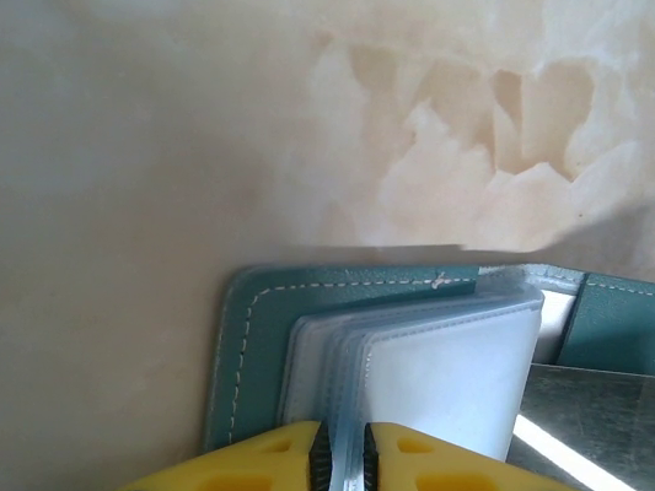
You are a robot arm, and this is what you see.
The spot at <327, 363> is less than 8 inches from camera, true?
Yep.
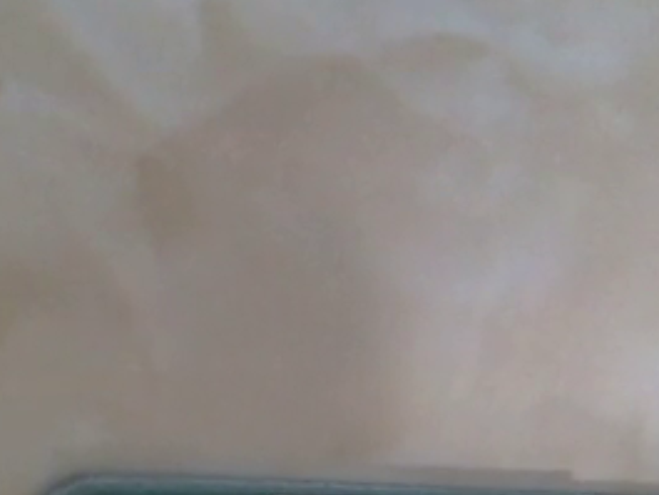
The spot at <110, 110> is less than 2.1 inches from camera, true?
Nope.
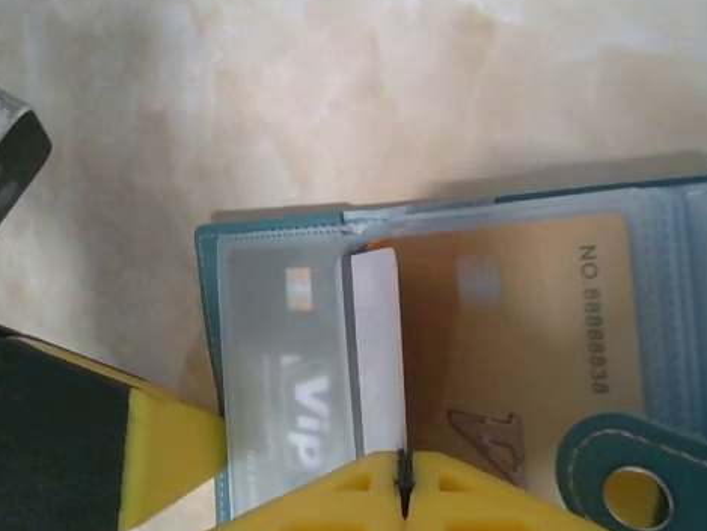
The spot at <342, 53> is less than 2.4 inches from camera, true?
Nope.
